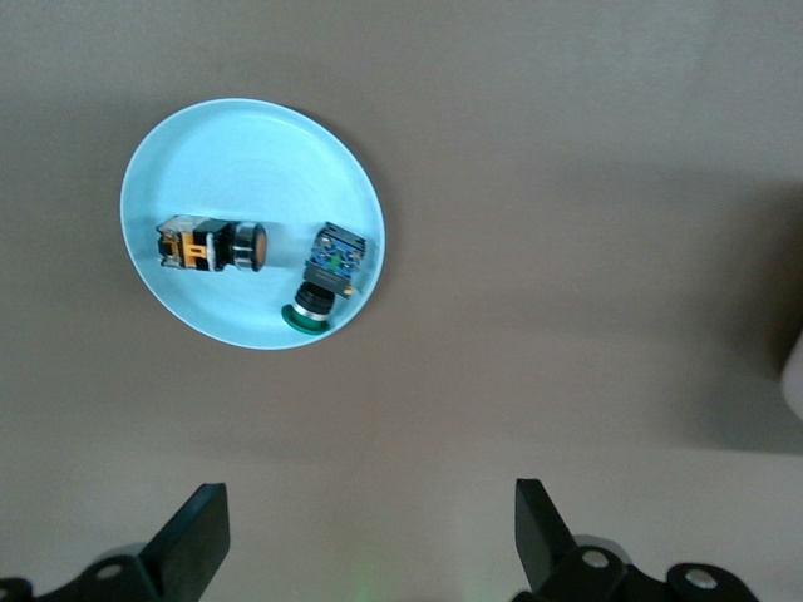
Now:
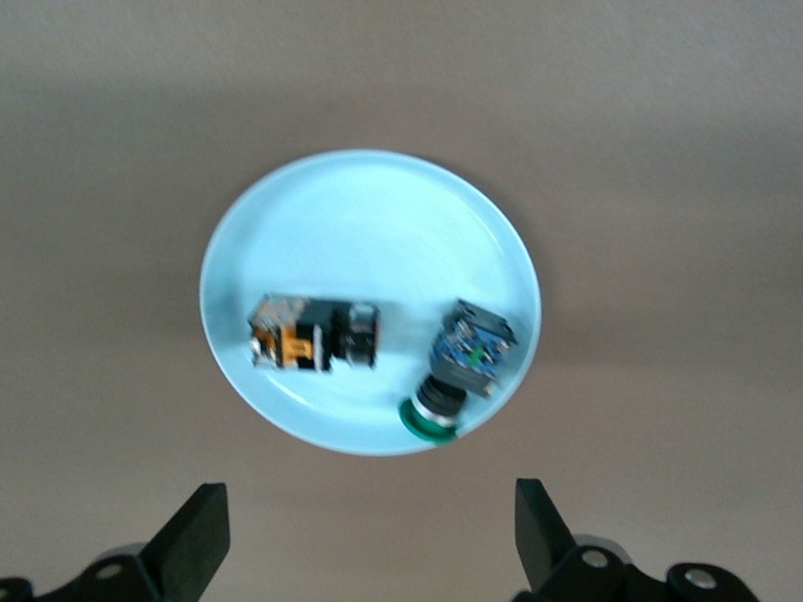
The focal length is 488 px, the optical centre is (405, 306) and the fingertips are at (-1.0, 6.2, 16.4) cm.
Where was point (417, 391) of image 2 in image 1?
[295, 296]
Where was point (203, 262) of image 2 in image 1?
[123, 184]
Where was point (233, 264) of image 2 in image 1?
[148, 188]
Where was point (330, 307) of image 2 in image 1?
[224, 223]
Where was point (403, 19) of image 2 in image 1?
[272, 2]
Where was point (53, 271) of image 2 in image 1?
out of view
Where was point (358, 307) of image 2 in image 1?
[245, 223]
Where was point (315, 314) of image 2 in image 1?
[210, 226]
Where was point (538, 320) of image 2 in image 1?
[383, 237]
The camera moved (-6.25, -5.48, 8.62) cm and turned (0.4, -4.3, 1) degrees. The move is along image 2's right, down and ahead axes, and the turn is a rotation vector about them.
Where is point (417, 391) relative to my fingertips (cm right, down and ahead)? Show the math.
Same point in image 1: (295, 296)
Lens distortion: small
Without the rotation = (295, 296) rotated by (-0.4, 4.3, -1) degrees = (333, 301)
Shift in y = 301 - 391 = -90 px
Pixels from centre = 301 - 306 = -5 px
Depth = (focal length × move down - pixels from centre × move ahead) / shift = (488 × (-5.48) - (-5) × 8.62) / (-90) = (-2674.24 - (-43.1)) / (-90) = -2631.14 / (-90) = 29.2 cm
Right of the camera = (x - centre x) × depth / focal length = (417 - 405) × 29.2 / 488 = 0.7 cm
Down from the camera = (y - centre y) × depth / focal length = (391 - 306) × 29.2 / 488 = 5.1 cm
From the fingertips = (right, down, depth) - fingertips = (0.7, 5.1, 29.2) - (-1.0, 6.2, 16.4) = (1.7, -1.1, 12.8) cm
Between the fingers? no
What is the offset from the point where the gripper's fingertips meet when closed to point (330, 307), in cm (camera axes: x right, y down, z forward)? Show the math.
Same point in image 1: (224, 223)
Lens distortion: small
Without the rotation = (224, 223) rotated by (-0.4, 4.3, -1) degrees = (263, 231)
Shift in y = 231 - 307 = -76 px
Pixels from centre = 231 - 306 = -75 px
Depth = (focal length × move down - pixels from centre × move ahead) / shift = (488 × (-5.48) - (-75) × 8.62) / (-76) = (-2674.24 - (-646.5)) / (-76) = -2027.74 / (-76) = 26.7 cm
Right of the camera = (x - centre x) × depth / focal length = (330 - 405) × 26.7 / 488 = -4.1 cm
Down from the camera = (y - centre y) × depth / focal length = (307 - 306) × 26.7 / 488 = 0.1 cm
From the fingertips = (right, down, depth) - fingertips = (-4.1, 0.1, 26.7) - (-1.0, 6.2, 16.4) = (-3.1, -6.1, 10.3) cm
Between the fingers? no
